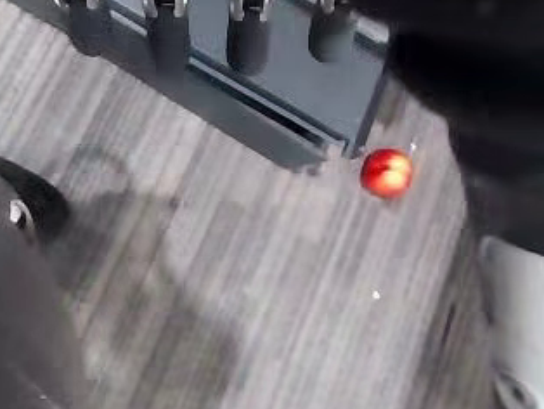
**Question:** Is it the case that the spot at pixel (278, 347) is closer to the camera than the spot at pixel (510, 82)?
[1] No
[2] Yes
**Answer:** 1

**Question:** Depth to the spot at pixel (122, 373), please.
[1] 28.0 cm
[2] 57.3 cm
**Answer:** 2

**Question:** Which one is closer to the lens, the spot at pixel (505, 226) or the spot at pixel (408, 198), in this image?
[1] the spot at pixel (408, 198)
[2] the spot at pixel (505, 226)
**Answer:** 2

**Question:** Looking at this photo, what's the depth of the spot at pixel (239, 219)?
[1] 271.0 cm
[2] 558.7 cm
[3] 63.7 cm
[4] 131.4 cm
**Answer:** 3

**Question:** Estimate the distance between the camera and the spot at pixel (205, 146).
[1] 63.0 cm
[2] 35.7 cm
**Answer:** 1

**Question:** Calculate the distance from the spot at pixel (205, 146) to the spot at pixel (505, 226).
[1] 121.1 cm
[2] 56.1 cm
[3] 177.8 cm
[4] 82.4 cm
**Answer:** 2

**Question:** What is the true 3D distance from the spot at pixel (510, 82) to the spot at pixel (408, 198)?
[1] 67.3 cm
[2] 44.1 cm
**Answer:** 1

